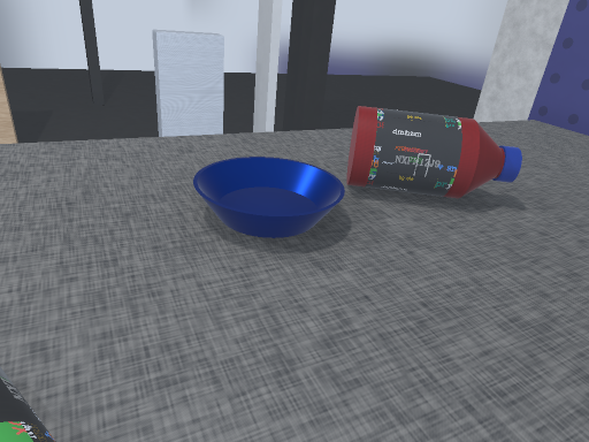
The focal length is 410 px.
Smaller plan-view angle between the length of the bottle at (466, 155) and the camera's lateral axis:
6°
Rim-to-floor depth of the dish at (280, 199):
0.8 inches
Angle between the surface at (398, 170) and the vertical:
11°
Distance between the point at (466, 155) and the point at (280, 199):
5.9 inches
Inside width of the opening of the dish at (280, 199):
4.0 inches
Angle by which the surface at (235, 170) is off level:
56°
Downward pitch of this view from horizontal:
28°
